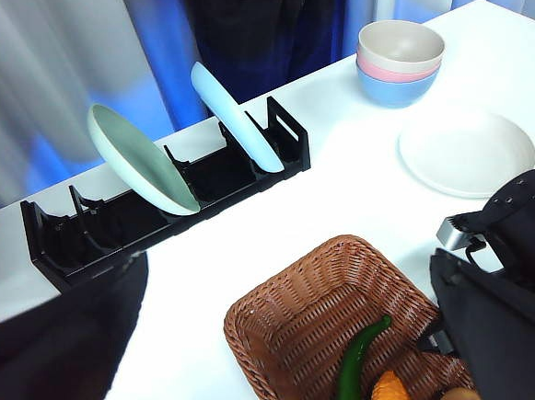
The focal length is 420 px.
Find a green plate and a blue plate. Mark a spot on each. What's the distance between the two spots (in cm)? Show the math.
Green plate: at (142, 162), depth ≈ 56.0 cm
Blue plate: at (234, 115), depth ≈ 53.7 cm
Difference in the image plane ≈ 13.9 cm
Depth difference = 56.0 - 53.7 = 2.3 cm
Total distance = √(difference in the image plane² + depth difference²) = √(13.9² + 2.3²) = 14.1 cm
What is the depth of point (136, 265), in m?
0.119
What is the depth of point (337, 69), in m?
0.895
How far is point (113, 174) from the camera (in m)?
0.724
